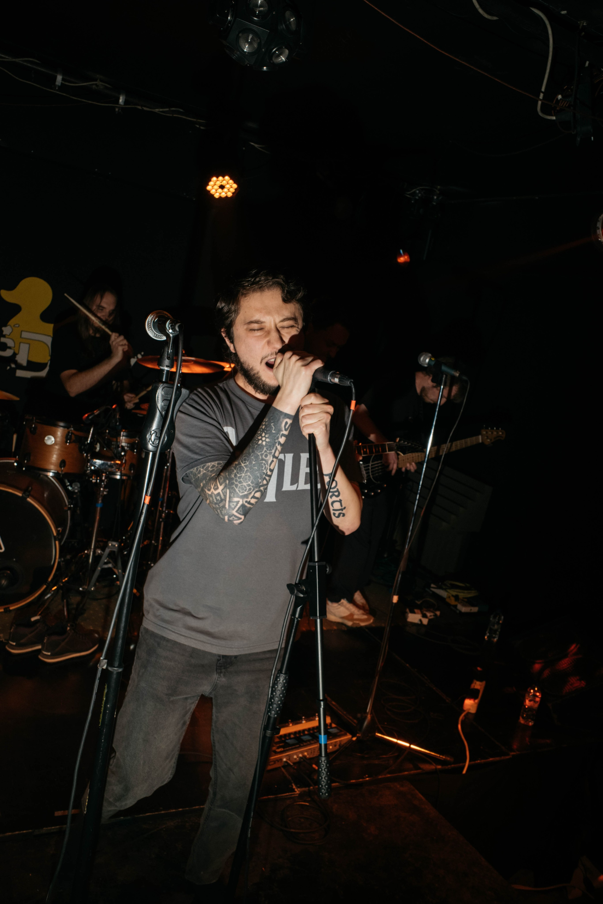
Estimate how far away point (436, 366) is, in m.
2.524
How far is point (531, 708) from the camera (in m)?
3.160
